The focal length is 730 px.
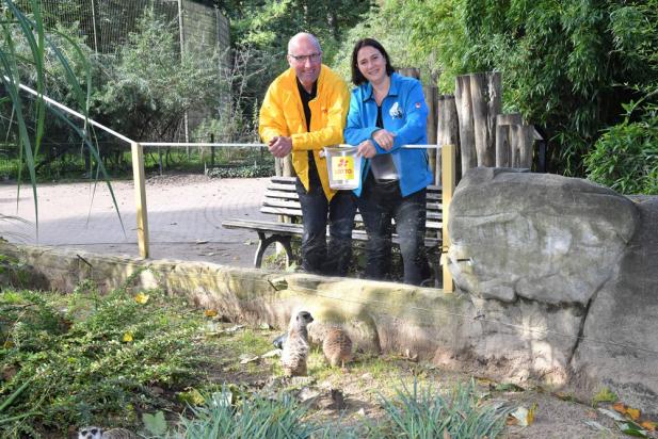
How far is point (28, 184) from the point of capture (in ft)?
41.1

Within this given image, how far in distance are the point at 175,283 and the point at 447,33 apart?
5581 mm

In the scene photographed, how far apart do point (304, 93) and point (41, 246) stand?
8.18 ft

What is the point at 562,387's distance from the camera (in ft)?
10.9

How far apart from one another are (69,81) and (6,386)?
1.43m

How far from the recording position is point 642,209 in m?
3.12

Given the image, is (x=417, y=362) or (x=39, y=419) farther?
(x=417, y=362)

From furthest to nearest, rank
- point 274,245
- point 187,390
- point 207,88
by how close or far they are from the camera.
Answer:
point 207,88
point 274,245
point 187,390

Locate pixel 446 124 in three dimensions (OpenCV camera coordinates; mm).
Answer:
(765, -622, 4750)

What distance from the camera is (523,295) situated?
3.35 meters

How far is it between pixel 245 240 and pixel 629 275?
14.6ft

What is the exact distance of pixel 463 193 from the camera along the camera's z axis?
343 cm

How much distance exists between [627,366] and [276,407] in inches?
64.0

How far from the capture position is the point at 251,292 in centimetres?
435

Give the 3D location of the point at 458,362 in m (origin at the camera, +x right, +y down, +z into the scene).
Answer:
(0.64, 0.71, 3.63)

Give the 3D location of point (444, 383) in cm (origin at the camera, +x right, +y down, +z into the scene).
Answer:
(55, 78, 346)

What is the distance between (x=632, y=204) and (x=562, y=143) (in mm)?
3834

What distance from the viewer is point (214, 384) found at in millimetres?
3312

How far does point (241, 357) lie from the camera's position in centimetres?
387

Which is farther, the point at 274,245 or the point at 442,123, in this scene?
the point at 274,245

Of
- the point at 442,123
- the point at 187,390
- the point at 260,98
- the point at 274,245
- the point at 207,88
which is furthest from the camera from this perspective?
the point at 260,98

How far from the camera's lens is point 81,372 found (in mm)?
2994

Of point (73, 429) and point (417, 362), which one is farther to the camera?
point (417, 362)
